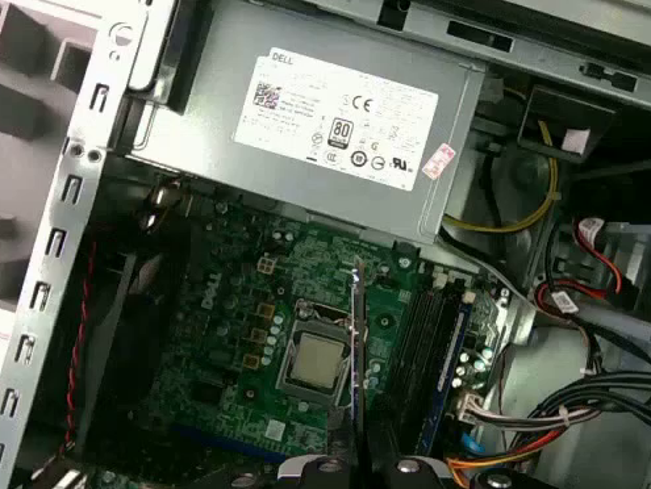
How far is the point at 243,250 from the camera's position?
1.182 feet

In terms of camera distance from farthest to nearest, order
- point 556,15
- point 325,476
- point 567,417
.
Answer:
1. point 567,417
2. point 556,15
3. point 325,476

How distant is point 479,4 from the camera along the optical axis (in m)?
0.211

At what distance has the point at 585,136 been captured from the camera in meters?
0.235

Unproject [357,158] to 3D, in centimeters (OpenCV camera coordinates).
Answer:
(1.3, -3.7, 22.1)

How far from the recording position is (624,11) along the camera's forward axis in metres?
0.204

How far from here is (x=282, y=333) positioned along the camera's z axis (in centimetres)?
35.8

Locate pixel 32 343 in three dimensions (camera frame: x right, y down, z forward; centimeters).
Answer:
(-11.6, 3.9, 20.5)

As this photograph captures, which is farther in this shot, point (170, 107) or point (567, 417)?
point (567, 417)

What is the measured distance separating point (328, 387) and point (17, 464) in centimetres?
19.5

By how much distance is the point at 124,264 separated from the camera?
0.739 ft

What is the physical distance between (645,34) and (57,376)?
275 mm

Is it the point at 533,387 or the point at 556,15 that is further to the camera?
the point at 533,387

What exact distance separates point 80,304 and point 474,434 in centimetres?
27.0

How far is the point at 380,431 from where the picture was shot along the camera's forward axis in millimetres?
144

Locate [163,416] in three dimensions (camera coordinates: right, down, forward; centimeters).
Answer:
(-11.1, 11.7, 35.9)

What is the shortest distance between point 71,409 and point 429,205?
173 mm

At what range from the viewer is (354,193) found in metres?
0.221

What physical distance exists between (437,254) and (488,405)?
10.9 centimetres

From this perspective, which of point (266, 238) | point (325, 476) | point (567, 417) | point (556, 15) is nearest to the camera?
point (325, 476)

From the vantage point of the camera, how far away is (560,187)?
345 millimetres

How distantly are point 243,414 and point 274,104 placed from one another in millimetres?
229

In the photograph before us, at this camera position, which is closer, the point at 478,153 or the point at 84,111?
the point at 84,111
